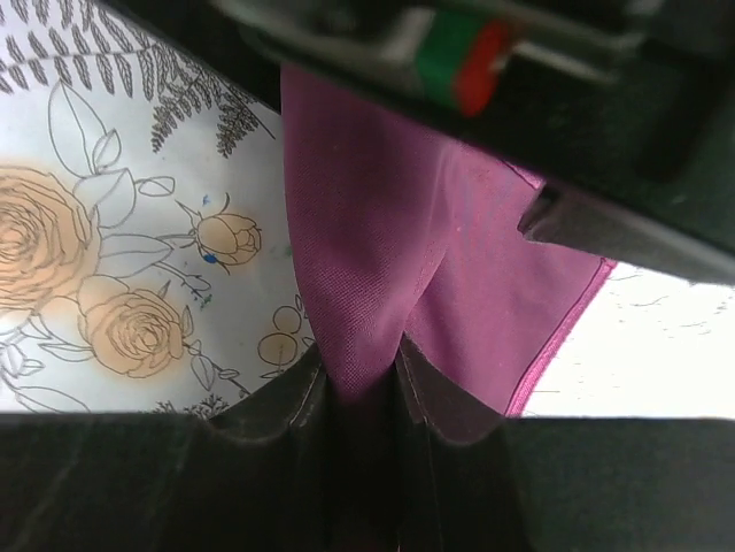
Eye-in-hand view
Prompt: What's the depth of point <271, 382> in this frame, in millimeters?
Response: 97 mm

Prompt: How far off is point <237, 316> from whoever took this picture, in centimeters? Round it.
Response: 14 cm

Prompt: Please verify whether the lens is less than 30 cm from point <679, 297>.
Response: yes

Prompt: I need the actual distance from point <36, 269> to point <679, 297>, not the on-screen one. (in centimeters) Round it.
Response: 24 cm

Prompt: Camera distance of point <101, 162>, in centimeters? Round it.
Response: 13 cm

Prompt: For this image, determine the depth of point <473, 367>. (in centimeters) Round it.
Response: 17 cm

